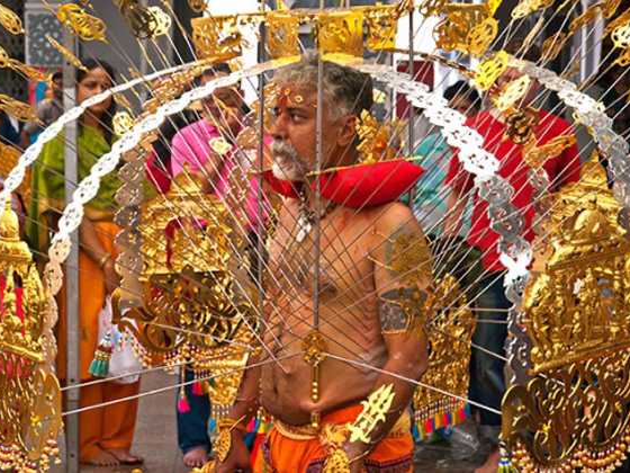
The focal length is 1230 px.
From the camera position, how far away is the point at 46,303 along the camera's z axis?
2.66 m

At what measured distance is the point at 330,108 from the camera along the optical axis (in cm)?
292

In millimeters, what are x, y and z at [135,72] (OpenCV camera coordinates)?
(-431, -394, 2954)

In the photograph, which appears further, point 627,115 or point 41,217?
point 627,115

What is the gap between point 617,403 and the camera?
2.65 m

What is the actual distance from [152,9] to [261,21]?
0.26m

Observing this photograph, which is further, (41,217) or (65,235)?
(41,217)

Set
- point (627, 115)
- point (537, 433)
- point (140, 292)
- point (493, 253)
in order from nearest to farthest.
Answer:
point (537, 433) < point (140, 292) < point (493, 253) < point (627, 115)

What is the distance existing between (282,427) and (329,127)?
733mm

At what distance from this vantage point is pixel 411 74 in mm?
2849

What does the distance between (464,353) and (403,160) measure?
0.77m

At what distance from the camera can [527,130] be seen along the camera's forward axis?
8.38ft

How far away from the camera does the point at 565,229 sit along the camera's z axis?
2.56 meters

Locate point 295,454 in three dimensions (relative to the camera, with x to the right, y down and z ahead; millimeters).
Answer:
(-47, 521, 2941)

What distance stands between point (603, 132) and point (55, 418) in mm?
1321

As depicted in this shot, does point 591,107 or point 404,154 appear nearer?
point 591,107

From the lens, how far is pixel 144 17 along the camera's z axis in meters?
2.67

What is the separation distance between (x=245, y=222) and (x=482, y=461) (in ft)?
6.59

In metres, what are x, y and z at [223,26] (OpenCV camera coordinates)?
(-0.22, -0.51, 2.96)

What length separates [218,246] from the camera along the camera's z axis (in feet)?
11.7

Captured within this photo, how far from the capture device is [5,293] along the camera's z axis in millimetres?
2790

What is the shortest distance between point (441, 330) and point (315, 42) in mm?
899

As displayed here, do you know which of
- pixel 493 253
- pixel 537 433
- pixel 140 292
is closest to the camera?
pixel 537 433
